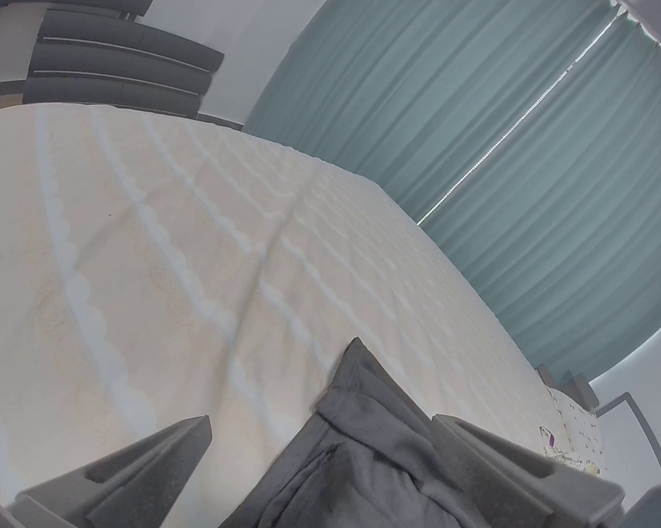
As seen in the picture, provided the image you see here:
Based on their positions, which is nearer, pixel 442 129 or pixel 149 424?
pixel 149 424

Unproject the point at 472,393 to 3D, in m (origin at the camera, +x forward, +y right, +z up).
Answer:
(0.349, 0.247, -0.212)

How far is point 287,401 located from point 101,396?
0.115 metres

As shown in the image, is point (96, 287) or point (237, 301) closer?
point (96, 287)

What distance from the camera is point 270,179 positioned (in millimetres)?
425

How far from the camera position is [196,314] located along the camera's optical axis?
15.5cm

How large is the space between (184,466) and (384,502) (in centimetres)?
14.5

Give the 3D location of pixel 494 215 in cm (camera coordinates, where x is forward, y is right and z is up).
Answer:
(130.7, 96.4, 30.8)

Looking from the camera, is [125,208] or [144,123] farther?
[144,123]

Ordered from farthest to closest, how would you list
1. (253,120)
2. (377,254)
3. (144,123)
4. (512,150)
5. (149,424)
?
(253,120) → (512,150) → (377,254) → (144,123) → (149,424)

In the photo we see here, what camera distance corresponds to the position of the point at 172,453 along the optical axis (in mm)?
54

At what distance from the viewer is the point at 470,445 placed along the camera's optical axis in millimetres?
60

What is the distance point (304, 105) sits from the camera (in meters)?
1.677

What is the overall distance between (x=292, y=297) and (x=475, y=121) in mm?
1647

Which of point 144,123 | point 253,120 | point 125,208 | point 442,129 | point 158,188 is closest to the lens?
point 125,208

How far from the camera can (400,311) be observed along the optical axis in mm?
368

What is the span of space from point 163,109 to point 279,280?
180.3cm

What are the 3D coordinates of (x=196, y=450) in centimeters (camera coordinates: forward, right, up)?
(6.9, -5.1, -7.0)

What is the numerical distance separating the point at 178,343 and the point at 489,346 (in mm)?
761

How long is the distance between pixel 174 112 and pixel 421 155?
161.7 cm

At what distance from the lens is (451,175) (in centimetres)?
139.6

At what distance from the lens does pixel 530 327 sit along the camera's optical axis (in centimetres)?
129.8

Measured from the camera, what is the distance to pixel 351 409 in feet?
0.551
